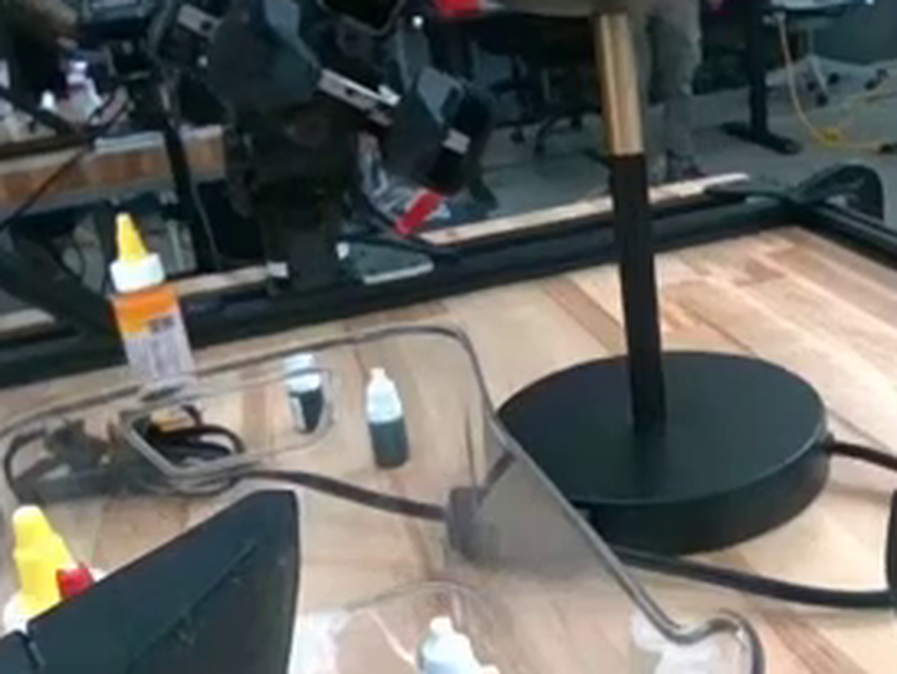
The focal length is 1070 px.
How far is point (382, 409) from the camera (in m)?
0.527
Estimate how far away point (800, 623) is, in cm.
37.4
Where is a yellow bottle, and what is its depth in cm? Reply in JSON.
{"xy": [146, 300], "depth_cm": 59.3}
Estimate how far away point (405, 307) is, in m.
0.754
